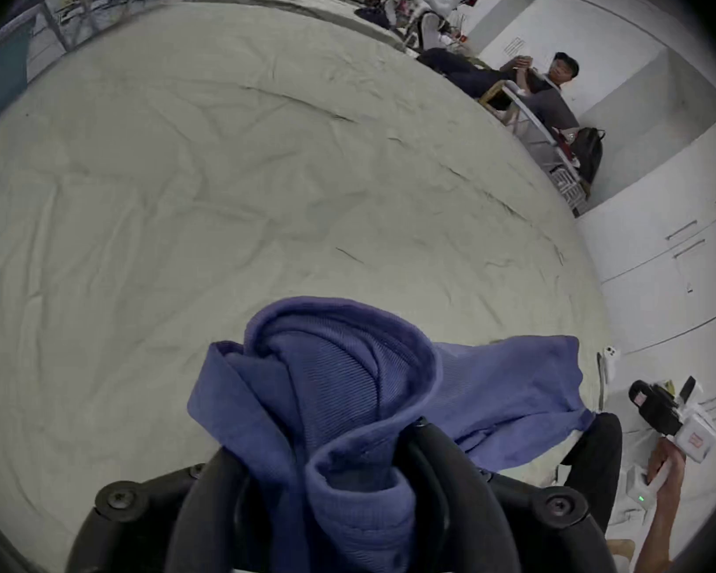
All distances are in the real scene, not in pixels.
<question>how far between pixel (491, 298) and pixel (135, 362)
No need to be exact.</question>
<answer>Pixel (491, 298) and pixel (135, 362) sit about 35 cm from each other.</answer>
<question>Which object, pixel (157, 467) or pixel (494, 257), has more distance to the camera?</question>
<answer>Between pixel (157, 467) and pixel (494, 257), the more distant from the lens is pixel (494, 257).</answer>
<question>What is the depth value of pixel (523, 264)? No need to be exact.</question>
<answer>Looking through the camera, pixel (523, 264) is about 37 cm away.</answer>
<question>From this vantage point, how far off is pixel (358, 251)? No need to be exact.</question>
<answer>Judging by eye, pixel (358, 251) is 21 cm from the camera.</answer>
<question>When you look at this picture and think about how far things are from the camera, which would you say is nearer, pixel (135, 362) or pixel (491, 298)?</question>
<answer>Of pixel (491, 298) and pixel (135, 362), the one nearer the lens is pixel (135, 362).</answer>
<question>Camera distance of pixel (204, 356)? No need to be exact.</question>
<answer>The camera is separated from pixel (204, 356) by 13 cm.</answer>
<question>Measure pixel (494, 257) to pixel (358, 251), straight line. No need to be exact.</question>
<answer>A straight line from pixel (494, 257) to pixel (358, 251) would be 22 cm long.</answer>
